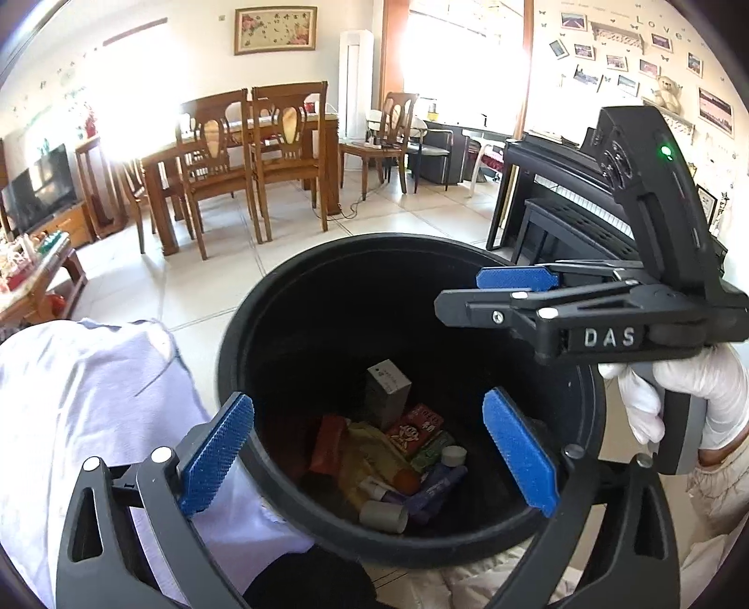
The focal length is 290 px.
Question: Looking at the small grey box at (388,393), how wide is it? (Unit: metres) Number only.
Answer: 0.06

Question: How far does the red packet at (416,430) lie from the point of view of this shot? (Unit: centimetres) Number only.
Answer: 41

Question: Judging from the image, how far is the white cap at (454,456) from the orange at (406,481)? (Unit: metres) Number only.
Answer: 0.08

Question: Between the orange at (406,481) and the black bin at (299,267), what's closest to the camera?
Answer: black bin

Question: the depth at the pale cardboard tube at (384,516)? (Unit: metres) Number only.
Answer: 0.31

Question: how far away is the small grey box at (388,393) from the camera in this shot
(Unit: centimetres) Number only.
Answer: 35

